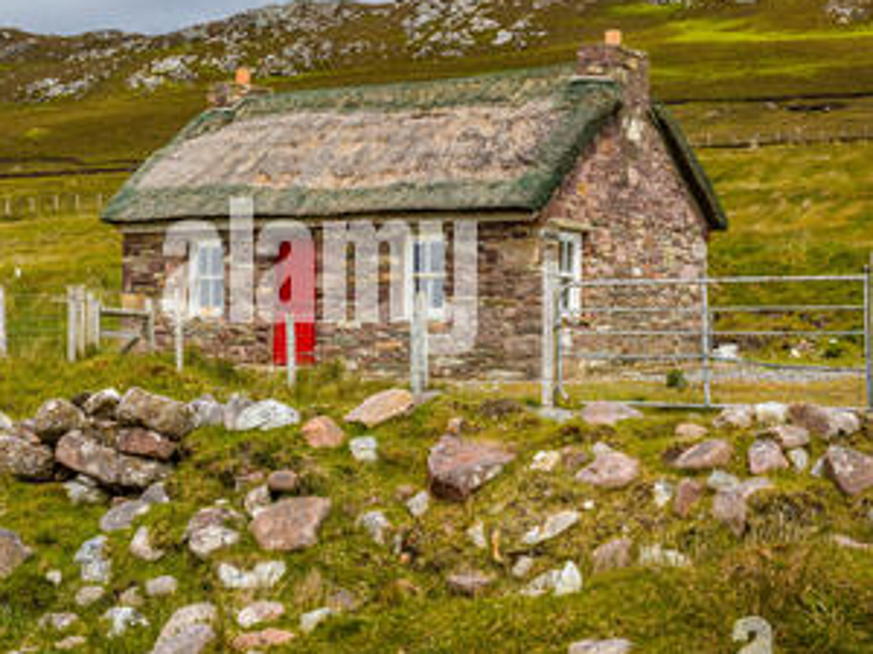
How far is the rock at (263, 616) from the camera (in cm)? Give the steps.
Edge pixels: (236, 621), (283, 605)
Physical size: about 35.4 cm
Size in pixels = sqrt((283 - 236)^2 + (621 - 605)^2) = 50 px
Focal length: about 1220 px
Depth = focal length * physical size / size in pixels = 1220 * 35.4 / 50 = 863.8 cm
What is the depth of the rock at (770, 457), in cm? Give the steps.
Edge pixels: (746, 461), (789, 461)
Physical size: about 33.2 cm
Size in pixels = 789 - 746 = 43 px
Depth = focal length * physical size / size in pixels = 1220 * 33.2 / 43 = 942.0 cm
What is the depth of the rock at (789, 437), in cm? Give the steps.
Edge pixels: (767, 436), (806, 429)
Physical size: about 32.4 cm
Size in pixels = sqrt((806 - 767)^2 + (436 - 429)^2) = 40 px
Depth = focal length * physical size / size in pixels = 1220 * 32.4 / 40 = 988.2 cm
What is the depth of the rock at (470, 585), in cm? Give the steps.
Edge pixels: (445, 584), (494, 582)
Physical size: about 36.3 cm
Size in pixels = sqrt((494 - 445)^2 + (584 - 582)^2) = 49 px
Depth = focal length * physical size / size in pixels = 1220 * 36.3 / 49 = 903.8 cm
